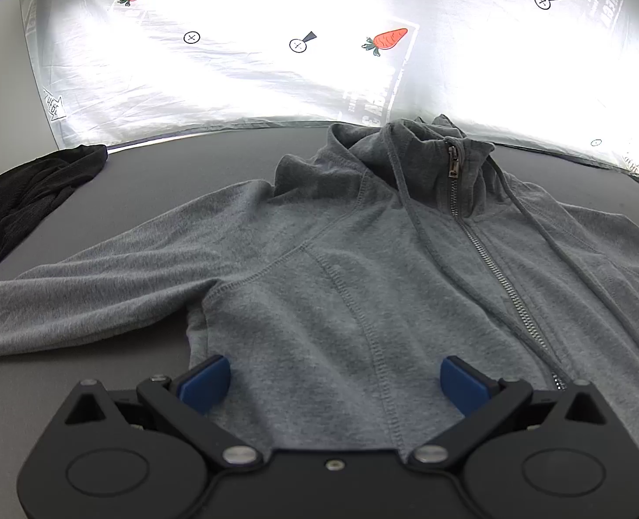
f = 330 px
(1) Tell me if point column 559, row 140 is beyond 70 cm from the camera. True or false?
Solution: false
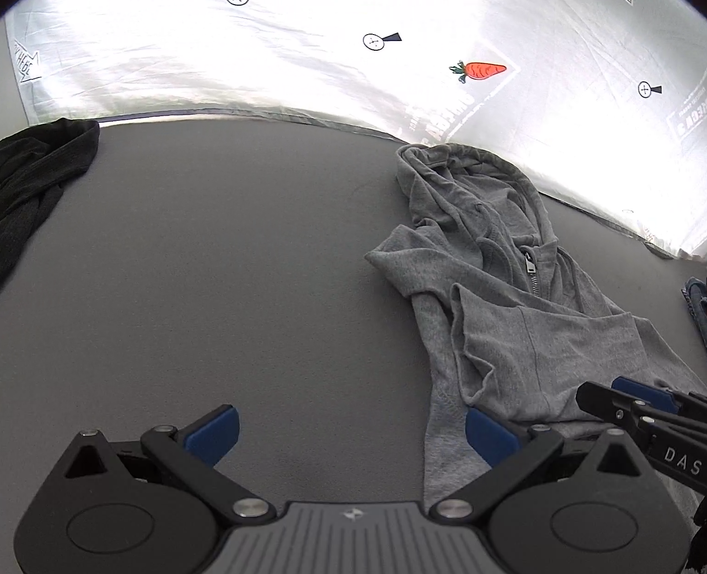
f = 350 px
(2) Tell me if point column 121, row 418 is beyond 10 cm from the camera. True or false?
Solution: true
